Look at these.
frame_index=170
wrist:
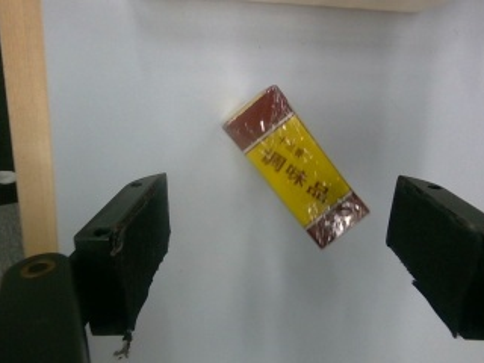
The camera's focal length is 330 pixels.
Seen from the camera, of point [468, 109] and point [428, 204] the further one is point [468, 109].
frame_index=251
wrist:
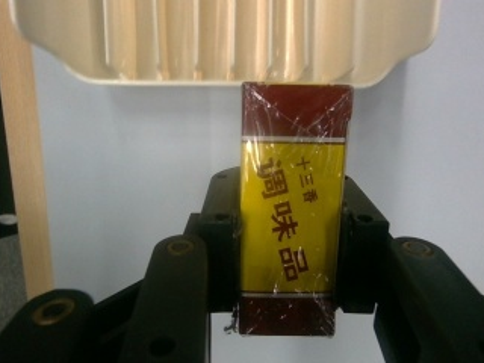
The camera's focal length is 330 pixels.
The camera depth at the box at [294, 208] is 82mm.
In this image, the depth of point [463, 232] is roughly 320mm.
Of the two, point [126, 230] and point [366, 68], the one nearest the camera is point [366, 68].
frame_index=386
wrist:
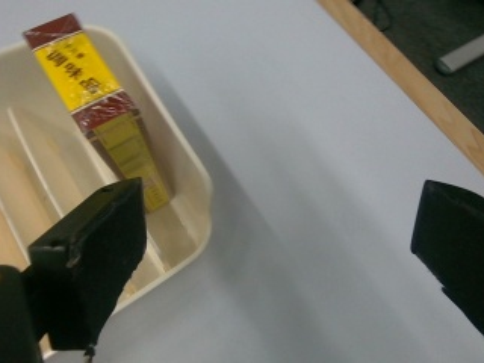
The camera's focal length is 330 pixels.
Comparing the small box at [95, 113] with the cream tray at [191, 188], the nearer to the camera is the small box.
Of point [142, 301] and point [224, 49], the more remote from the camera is point [224, 49].
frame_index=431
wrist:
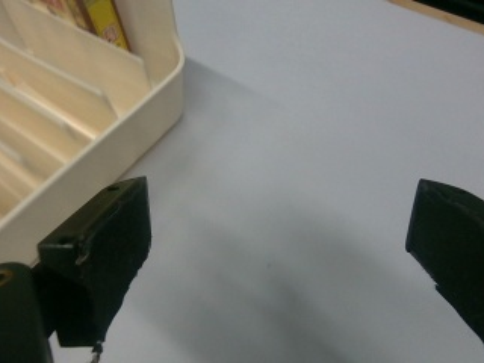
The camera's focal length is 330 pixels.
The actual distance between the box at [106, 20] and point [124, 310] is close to 173mm.
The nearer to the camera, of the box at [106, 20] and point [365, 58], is the box at [106, 20].
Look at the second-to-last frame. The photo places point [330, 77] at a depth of 316mm.
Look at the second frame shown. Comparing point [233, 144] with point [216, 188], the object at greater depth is point [233, 144].
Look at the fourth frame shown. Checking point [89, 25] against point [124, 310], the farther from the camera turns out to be point [89, 25].
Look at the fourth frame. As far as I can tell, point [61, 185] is 159mm from the camera.
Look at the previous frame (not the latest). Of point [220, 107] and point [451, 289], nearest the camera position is point [451, 289].
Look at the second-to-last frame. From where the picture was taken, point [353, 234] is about 260mm away.
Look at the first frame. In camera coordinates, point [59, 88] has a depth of 218mm.
